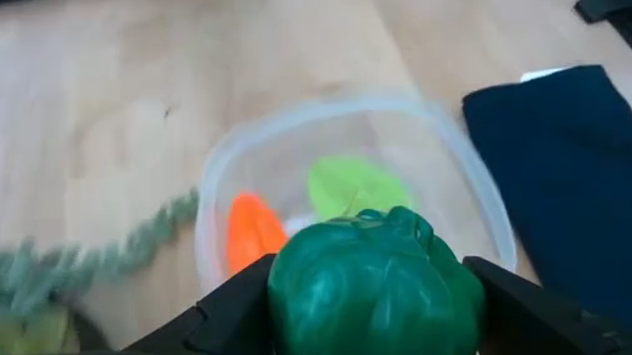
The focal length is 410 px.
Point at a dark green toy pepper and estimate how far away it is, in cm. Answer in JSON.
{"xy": [378, 298], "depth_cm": 7.0}
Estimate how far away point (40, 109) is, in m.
0.333
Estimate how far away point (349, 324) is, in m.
0.069
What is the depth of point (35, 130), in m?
0.324
